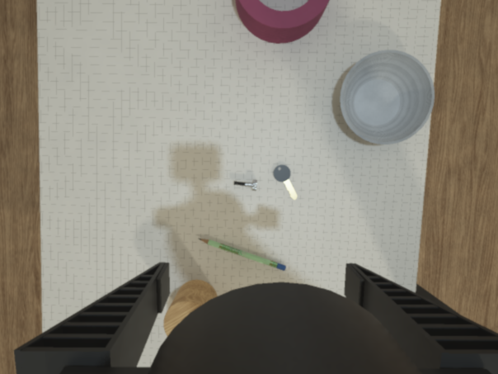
fingers to the bowl seen at [387, 97] forward along the tool axis - 0.294 m
fingers to the bolt seen at [247, 184] forward along the tool axis - 0.287 m
fingers to the key seen at [284, 178] forward along the tool axis - 0.292 m
fingers to the cylinder seen at [187, 302] forward along the tool axis - 0.218 m
